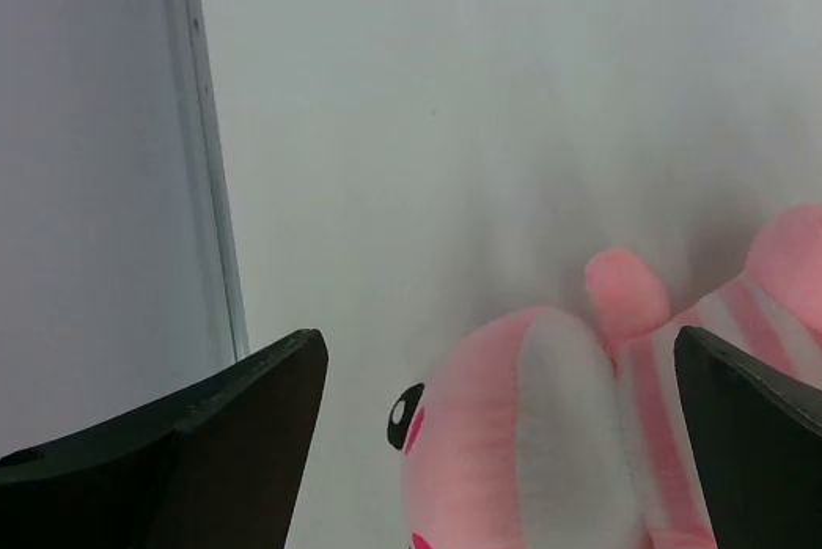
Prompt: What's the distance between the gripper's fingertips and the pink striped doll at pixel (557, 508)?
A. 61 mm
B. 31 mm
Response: A

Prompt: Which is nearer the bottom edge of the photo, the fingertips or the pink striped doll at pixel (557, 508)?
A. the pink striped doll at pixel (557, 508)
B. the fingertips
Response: A

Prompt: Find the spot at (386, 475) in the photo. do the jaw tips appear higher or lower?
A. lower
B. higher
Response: B

